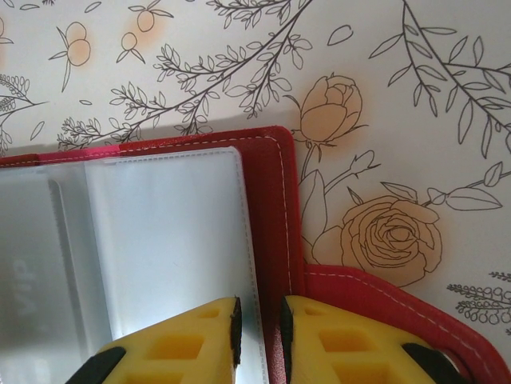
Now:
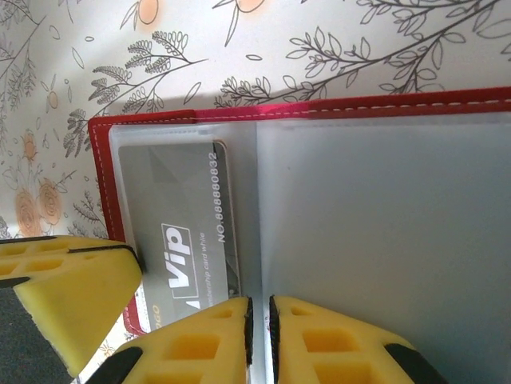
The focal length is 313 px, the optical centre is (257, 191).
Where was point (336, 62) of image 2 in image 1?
[144, 109]
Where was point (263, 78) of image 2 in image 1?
[94, 119]
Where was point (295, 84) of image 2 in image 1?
[118, 124]
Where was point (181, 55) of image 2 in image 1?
[25, 97]
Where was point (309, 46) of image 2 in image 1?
[125, 95]
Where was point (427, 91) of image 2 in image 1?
[203, 131]
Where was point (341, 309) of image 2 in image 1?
moved
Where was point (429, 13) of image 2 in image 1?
[197, 77]
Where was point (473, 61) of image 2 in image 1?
[225, 111]
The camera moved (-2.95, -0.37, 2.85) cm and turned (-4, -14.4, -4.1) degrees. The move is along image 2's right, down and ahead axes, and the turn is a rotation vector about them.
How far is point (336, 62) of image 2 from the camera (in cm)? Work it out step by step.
Match in image 1: (144, 109)
Lens distortion: small
Corrected for the turn = (144, 109) rotated by (4, 14.4, 4.1) degrees = (232, 85)
Shift in x = 232 - 336 = -104 px
Pixels from centre = 232 - 257 = -25 px
Depth = (focal length * move right - pixels from centre * move ahead) / shift = (313 * (-2.95) - (-25) * 2.85) / (-104) = (-923.35 - (-71.25)) / (-104) = -852.1 / (-104) = 8.2 cm
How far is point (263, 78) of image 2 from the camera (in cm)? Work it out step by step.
Match in image 1: (94, 119)
Lens distortion: small
Corrected for the turn = (94, 119) rotated by (4, 14.4, 4.1) degrees = (188, 95)
Shift in x = 188 - 263 = -75 px
Pixels from centre = 188 - 257 = -69 px
Depth = (focal length * move right - pixels from centre * move ahead) / shift = (313 * (-2.95) - (-69) * 2.85) / (-75) = (-923.35 - (-196.65)) / (-75) = -726.7 / (-75) = 9.7 cm
